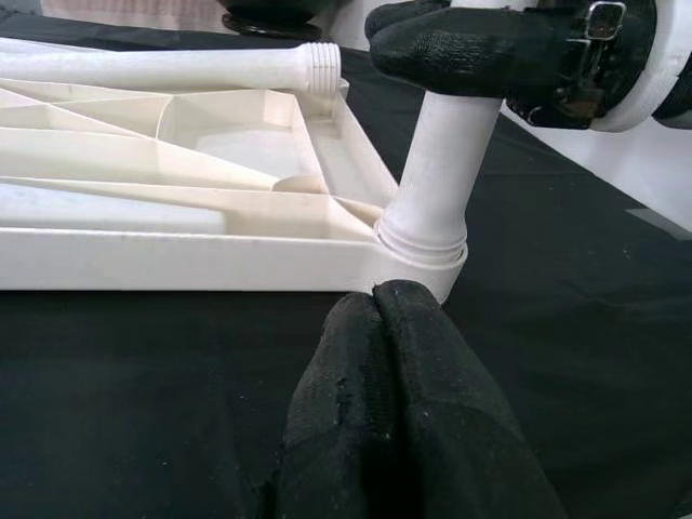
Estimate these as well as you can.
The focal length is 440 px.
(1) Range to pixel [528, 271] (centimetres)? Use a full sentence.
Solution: The distance between the camera and pixel [528, 271] comes out to 28.3 cm.
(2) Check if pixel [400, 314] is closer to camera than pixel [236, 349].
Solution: yes
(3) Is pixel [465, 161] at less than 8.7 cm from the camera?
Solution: no
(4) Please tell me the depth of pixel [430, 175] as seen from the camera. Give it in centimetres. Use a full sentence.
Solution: Seen from the camera, pixel [430, 175] lies at a depth of 19.7 cm.
